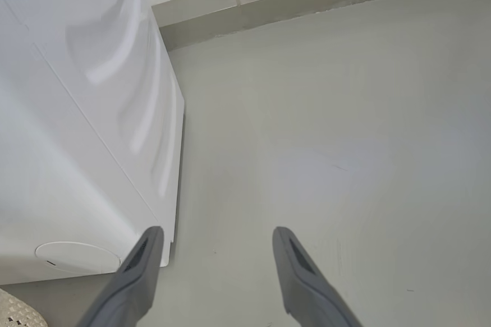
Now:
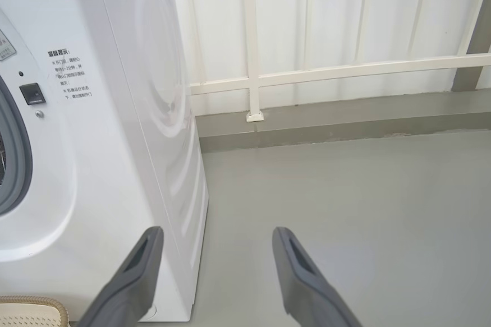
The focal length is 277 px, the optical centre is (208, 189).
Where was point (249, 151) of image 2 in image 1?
[233, 37]
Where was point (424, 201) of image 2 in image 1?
[475, 67]
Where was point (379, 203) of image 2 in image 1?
[413, 77]
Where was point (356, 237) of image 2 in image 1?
[384, 127]
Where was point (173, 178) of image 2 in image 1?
[91, 58]
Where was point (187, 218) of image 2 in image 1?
[140, 128]
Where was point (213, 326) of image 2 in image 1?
[201, 266]
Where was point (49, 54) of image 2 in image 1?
out of view
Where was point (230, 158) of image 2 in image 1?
[209, 50]
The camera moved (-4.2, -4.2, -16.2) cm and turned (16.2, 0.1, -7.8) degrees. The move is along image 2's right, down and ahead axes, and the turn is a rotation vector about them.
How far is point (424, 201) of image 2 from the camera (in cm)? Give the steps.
In image 1: (475, 67)
Lens distortion: too large to triangulate
Depth ≈ 65.2 cm
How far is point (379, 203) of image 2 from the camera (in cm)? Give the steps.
In image 1: (413, 77)
Lens distortion: too large to triangulate
Depth ≈ 67.5 cm
